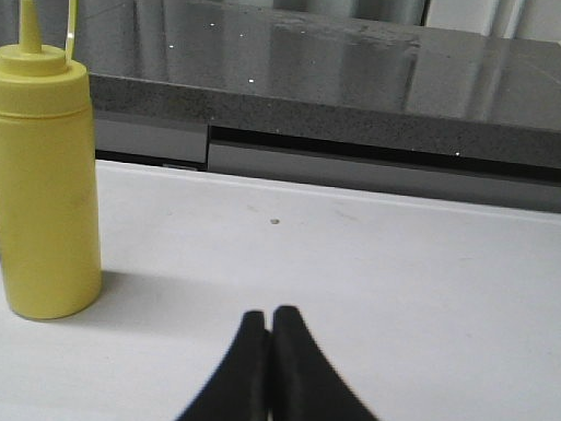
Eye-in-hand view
Query: What is the distance between the point at 392,115 and the point at 81,226, measured point to point? In centimetres, please.
Result: 33.2
Query: The point at 402,156 to the point at 18,254, how far? In centimetres, please.
Result: 41.2
Query: How much distance separates the camera from the point at 18,254? In centimetres, please.
Result: 33.0
Query: From the point at 226,230, how far is the point at 163,261? In centimetres, please.
Result: 7.6
Query: What is the distance between the camera and the point at 392,115? In centimetres, please.
Result: 54.4
Query: Judging by depth only, is the point at 81,226 nearer to the viewer than the point at 226,230? (Y/N)
Result: Y.
Query: Check if the point at 265,229 is closer to camera than the point at 402,156. (Y/N)
Result: Y.
